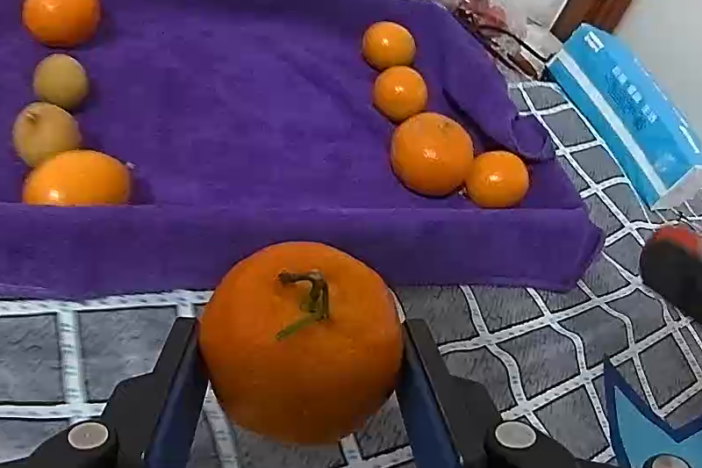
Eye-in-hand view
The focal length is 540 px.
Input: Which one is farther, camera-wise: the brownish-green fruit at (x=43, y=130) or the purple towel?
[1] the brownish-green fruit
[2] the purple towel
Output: [2]
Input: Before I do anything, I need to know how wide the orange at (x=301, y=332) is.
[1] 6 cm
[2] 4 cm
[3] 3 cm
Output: [2]
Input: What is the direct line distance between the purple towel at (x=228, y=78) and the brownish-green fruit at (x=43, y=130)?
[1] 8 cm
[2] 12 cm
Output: [2]
